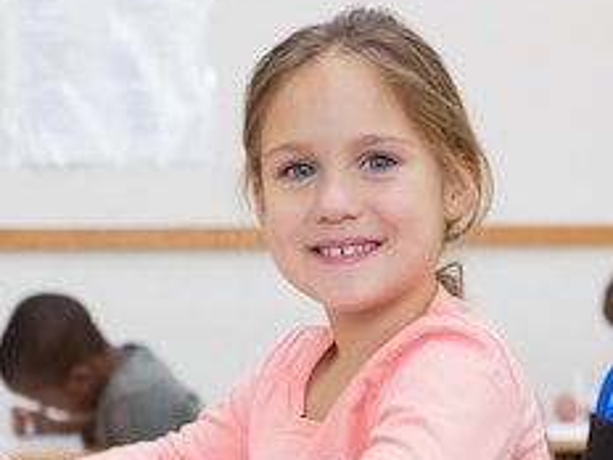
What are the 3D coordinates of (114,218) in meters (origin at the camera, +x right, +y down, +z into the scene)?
(-0.39, -0.02, 3.06)

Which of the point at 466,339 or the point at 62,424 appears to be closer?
the point at 466,339

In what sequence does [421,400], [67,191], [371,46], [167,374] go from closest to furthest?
1. [421,400]
2. [371,46]
3. [167,374]
4. [67,191]

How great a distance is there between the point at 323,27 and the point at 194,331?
191 centimetres

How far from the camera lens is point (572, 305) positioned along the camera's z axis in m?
3.22

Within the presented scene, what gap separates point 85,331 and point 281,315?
1.99ft

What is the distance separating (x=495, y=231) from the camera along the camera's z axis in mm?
3196

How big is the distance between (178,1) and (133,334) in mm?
691

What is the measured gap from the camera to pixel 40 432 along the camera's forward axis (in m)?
2.67

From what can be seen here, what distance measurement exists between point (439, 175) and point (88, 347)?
4.98 ft

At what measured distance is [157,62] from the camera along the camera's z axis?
3.11 metres

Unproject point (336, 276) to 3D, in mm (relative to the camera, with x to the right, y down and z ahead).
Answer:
(23, 36, 1169)

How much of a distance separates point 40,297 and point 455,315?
1636 mm

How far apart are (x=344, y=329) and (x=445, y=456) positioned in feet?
0.92

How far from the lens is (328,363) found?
1265mm

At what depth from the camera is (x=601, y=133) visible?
3282mm

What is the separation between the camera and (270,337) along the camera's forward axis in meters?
3.11

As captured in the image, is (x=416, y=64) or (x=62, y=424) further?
(x=62, y=424)

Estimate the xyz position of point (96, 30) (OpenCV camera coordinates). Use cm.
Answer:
(-43, -41, 310)

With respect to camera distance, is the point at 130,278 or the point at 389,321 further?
the point at 130,278

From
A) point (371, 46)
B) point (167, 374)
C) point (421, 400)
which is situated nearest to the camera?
point (421, 400)

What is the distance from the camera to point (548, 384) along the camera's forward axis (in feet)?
10.5

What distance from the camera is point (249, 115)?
49.7 inches
